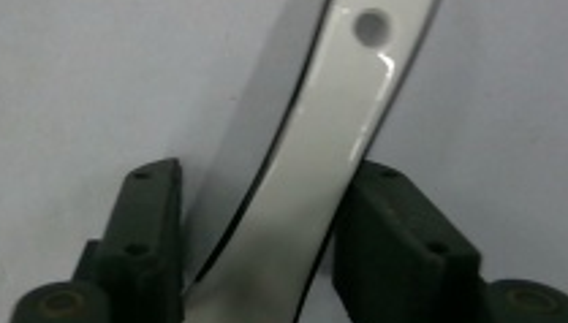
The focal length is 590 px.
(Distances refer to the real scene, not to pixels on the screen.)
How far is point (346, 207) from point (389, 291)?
18 millimetres

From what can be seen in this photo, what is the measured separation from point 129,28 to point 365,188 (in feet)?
0.16

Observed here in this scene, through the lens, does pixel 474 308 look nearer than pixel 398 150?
Yes

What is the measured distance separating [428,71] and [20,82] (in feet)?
0.23

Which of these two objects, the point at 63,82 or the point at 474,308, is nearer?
the point at 474,308

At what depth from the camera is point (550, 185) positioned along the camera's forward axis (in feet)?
0.37

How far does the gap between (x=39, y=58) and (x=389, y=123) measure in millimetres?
63

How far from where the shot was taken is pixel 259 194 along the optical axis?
9.4 centimetres

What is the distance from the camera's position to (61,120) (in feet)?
0.33

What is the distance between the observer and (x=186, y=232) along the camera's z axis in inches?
3.94

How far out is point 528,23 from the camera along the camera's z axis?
108 mm

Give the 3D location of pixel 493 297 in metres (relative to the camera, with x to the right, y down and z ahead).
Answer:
(0.023, 0.015, 0.070)

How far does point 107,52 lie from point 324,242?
4.9 cm

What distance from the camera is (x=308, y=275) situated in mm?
92

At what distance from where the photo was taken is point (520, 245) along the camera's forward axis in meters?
0.12

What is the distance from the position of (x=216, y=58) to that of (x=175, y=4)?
0.038ft

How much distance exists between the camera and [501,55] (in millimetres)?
108

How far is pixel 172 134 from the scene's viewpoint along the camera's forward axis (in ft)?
0.34

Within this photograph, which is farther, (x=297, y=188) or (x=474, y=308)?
(x=297, y=188)

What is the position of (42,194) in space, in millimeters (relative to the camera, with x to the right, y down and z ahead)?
(-44, 6, 102)

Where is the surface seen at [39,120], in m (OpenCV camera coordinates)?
(-0.043, -0.007, 0.100)
